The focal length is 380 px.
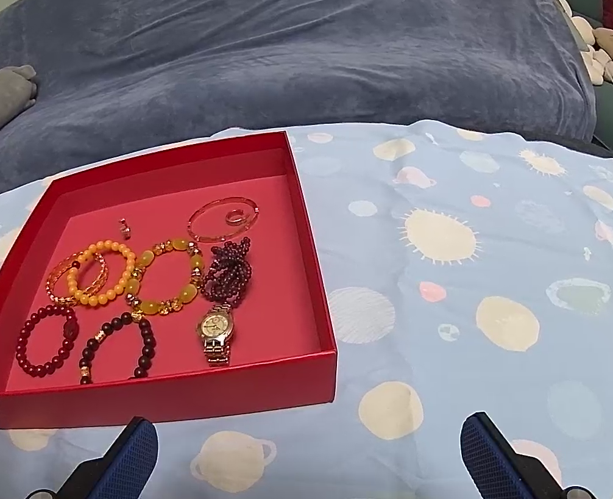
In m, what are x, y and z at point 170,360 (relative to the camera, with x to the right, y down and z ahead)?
(-0.085, 0.067, 0.217)

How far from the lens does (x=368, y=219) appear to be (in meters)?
0.313

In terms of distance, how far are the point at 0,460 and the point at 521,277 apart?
39.9 centimetres

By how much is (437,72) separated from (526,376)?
866 mm

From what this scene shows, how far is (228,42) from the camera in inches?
40.47

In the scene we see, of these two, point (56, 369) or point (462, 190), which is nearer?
point (56, 369)

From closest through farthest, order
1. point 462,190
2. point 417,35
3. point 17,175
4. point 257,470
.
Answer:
point 257,470 < point 462,190 < point 17,175 < point 417,35

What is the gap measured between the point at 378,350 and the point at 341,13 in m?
1.138

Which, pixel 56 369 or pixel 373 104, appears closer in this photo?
pixel 56 369

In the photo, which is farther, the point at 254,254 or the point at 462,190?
the point at 462,190

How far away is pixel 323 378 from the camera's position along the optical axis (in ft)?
0.567

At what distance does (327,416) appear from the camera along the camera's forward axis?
18.6 cm

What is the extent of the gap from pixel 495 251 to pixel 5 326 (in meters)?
0.391

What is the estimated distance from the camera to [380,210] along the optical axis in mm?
321

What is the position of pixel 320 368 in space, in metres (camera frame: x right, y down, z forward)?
(0.006, 0.054, 0.167)

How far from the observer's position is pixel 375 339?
22.2cm

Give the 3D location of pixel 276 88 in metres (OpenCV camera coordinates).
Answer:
(-0.067, -0.374, 0.819)

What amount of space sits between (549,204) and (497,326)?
0.192 m

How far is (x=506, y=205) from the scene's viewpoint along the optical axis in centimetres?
32.7

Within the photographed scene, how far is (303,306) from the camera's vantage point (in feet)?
0.801

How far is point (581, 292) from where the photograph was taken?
242mm

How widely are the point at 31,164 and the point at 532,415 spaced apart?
3.599 feet

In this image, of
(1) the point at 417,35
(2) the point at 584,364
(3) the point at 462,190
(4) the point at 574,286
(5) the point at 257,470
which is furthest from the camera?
(1) the point at 417,35
